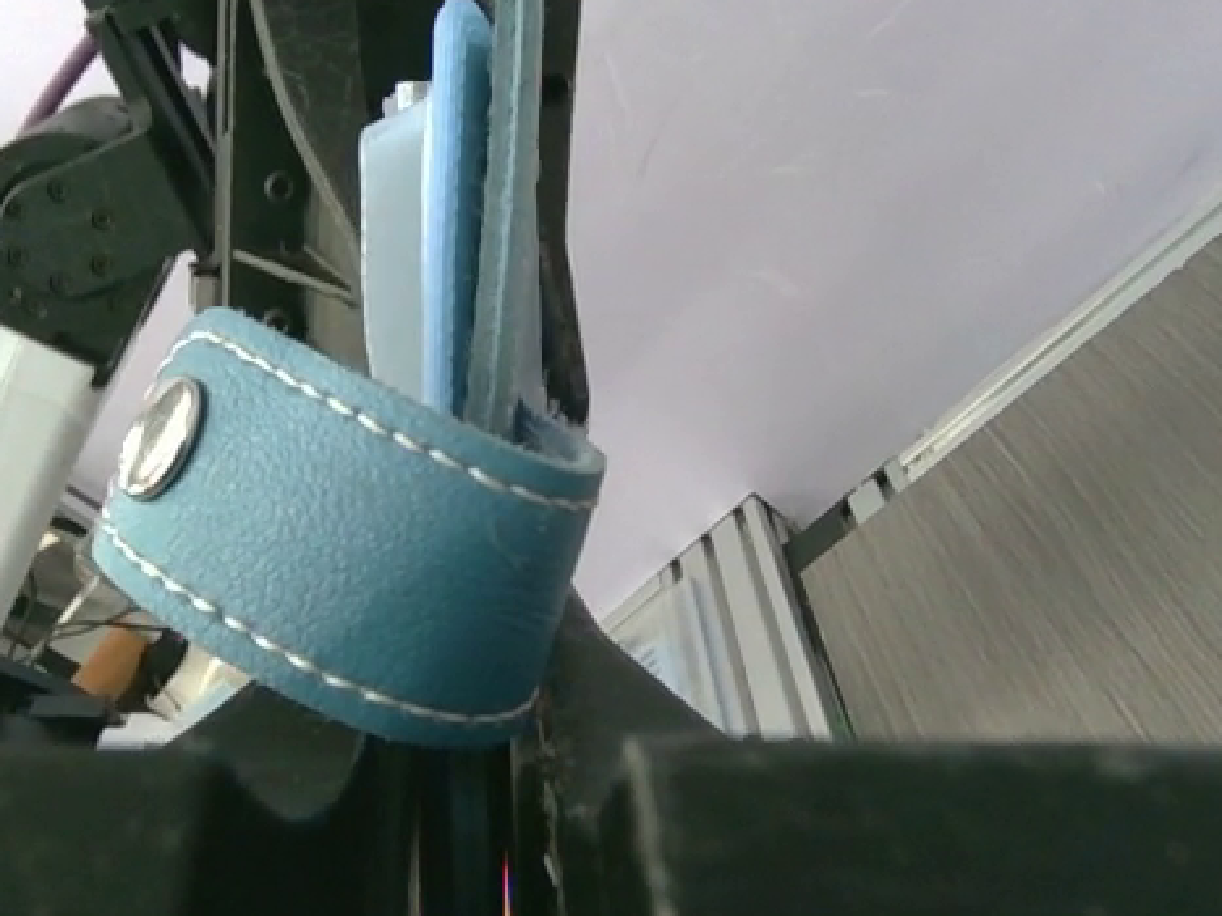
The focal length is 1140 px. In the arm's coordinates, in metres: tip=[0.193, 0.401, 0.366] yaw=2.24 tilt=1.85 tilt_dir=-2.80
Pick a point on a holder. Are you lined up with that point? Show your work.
Holder: pixel (514, 124)
Where the gripper would land if lowered vertically: below the image
Offset right in the image ≈ 0.049 m
Offset up in the image ≈ -0.026 m (measured in the arm's xy plane; from this camera angle, the point appears above the landing spot)
Image right, in the arm's axes = (cos(yaw), sin(yaw)) = (cos(2.24), sin(2.24)) = (-0.620, 0.784)
Image up, in the arm's axes = (-sin(yaw), cos(yaw)) = (-0.784, -0.620)
Move = offset right * image right + offset up * image up = 0.049 * (-0.620, 0.784) + (-0.026) * (-0.784, -0.620) = (-0.010, 0.055) m
New position = tip + move = (0.193, 0.401) + (-0.010, 0.055) = (0.183, 0.456) m
Distance to move = sqrt((-0.010)^2 + 0.055^2) = 0.056 m
Lined up (within 0.02 m)? 0.056 >= 0.02, so no
